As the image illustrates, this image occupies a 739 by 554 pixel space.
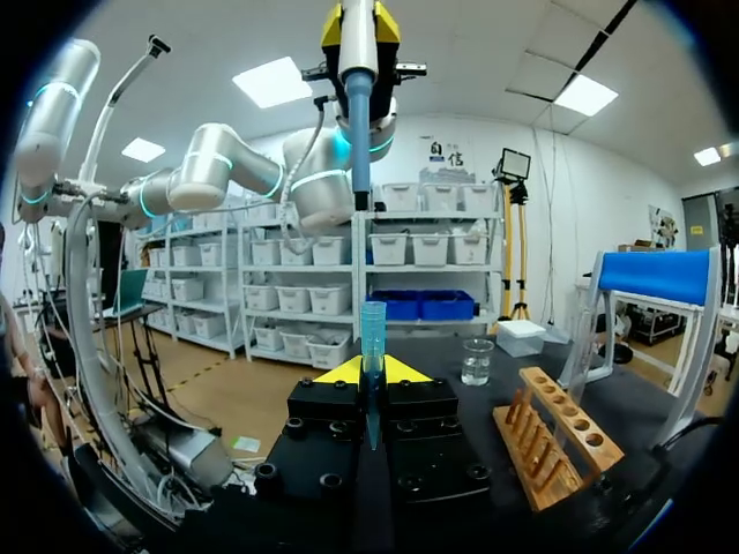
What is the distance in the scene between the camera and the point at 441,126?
2.296 m

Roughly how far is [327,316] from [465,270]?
1.179 metres

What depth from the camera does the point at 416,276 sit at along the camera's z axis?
2393 mm

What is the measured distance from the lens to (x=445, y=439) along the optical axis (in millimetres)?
68

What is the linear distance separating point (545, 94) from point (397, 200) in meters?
1.966

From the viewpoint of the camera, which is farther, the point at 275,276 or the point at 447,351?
the point at 275,276

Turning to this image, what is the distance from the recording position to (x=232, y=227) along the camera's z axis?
2.250m

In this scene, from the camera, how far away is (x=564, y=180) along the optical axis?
2.110m

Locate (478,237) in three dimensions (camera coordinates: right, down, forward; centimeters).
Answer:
(78.7, -24.7, 171.9)

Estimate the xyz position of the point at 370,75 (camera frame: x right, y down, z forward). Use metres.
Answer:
(-0.003, -0.122, 0.118)

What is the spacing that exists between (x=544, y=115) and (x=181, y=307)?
17.238 feet

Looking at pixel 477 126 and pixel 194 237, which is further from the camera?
pixel 194 237

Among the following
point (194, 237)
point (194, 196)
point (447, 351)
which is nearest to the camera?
point (194, 196)

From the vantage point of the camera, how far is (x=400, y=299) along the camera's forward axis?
2.284 meters

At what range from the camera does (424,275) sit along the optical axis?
238.1 cm

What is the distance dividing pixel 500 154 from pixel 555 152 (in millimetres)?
848

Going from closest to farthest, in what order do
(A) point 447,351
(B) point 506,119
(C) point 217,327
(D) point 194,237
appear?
(A) point 447,351, (B) point 506,119, (C) point 217,327, (D) point 194,237

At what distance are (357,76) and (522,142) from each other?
3.006 meters

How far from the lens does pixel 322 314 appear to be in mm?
2018

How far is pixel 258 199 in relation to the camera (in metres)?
2.055

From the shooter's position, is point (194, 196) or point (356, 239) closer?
point (194, 196)

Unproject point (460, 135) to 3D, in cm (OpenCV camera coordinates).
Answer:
(94.0, -147.5, 227.3)

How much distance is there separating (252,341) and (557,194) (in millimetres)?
3804
